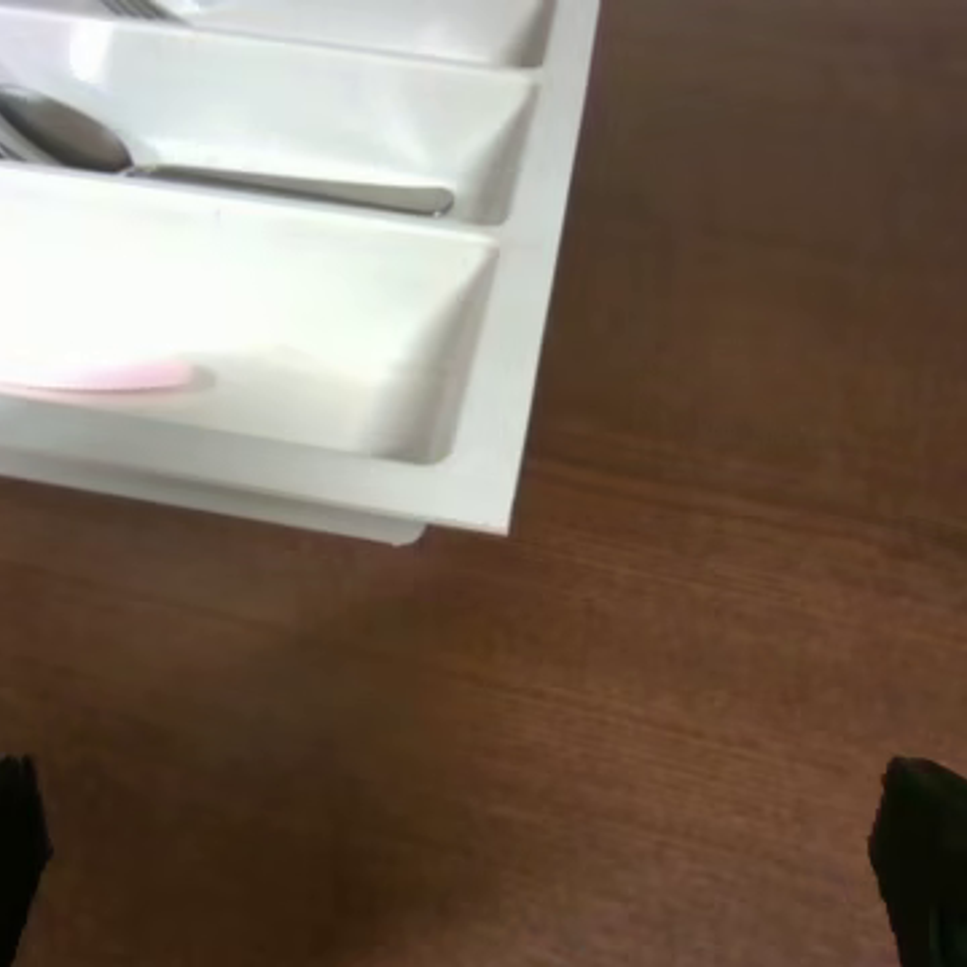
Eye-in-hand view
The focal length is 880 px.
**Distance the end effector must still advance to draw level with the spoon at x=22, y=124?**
28.4 cm.

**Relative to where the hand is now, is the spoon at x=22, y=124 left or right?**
Left.

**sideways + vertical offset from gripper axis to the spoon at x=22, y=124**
Left: 16.5 cm / up: 5.8 cm.

